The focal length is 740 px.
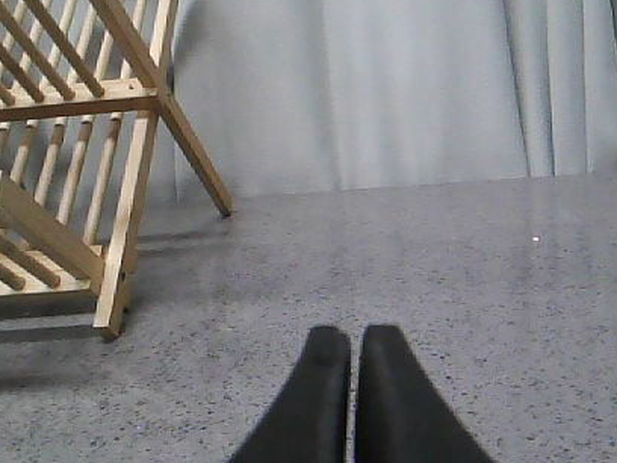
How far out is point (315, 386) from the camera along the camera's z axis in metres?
0.094

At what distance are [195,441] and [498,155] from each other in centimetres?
49.7

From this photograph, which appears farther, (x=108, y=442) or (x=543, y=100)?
(x=543, y=100)

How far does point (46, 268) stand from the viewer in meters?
0.472

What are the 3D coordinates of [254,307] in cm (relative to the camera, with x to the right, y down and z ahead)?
(-3.5, 5.0, 50.5)

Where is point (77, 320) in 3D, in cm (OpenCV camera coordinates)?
(-15.4, 5.8, 52.2)

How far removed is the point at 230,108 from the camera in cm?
77.6

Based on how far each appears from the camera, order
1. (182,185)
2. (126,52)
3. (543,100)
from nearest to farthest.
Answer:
(126,52) < (543,100) < (182,185)

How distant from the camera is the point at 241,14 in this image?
0.743 m

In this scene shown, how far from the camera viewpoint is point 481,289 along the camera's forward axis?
1.594 feet

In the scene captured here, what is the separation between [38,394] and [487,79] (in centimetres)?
50.5

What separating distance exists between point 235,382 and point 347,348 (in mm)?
311

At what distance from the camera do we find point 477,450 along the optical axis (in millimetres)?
82

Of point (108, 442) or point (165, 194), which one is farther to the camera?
point (165, 194)

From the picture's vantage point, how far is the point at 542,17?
0.708 metres

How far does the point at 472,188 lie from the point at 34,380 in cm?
44.5

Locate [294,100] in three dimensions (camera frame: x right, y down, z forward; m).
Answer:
(-0.015, -0.136, 0.769)

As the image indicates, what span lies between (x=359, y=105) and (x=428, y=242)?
0.237 meters

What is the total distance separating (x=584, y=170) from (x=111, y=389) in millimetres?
522

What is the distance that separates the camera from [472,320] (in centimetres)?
44.5

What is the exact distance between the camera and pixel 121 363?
1.474 feet

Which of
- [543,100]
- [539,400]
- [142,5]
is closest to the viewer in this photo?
[539,400]

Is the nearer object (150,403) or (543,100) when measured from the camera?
(150,403)
